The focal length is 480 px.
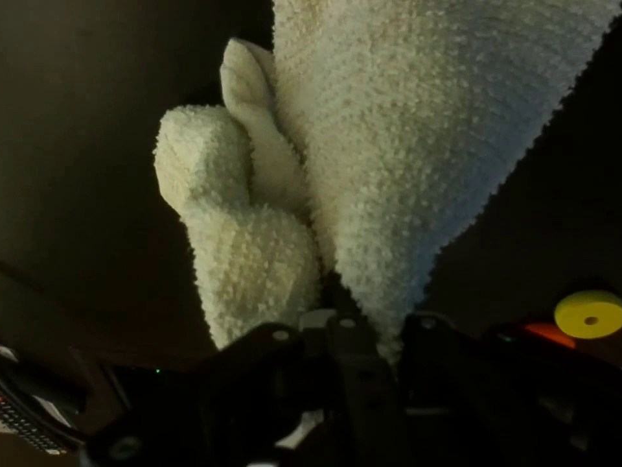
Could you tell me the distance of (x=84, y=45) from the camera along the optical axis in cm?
22.3

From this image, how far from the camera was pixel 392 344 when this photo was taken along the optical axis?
13.6cm

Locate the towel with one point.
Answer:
[408, 137]

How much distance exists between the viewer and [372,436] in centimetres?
7.7

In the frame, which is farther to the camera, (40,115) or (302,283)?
(40,115)

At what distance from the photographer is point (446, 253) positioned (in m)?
0.295

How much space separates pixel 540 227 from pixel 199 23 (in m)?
0.207

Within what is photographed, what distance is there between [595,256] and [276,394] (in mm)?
237

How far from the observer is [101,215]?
30.3 centimetres

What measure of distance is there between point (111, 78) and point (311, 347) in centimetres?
18.5

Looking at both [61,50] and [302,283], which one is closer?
[302,283]

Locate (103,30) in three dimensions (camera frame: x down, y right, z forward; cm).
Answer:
(-9.6, -9.7, 21.7)

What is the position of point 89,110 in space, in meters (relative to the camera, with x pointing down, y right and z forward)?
(-0.066, -0.120, 0.249)

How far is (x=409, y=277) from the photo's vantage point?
13.8cm

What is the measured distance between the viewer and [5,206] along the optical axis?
0.308 m

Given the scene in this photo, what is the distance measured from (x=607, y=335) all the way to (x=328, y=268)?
0.871ft

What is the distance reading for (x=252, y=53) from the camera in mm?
200
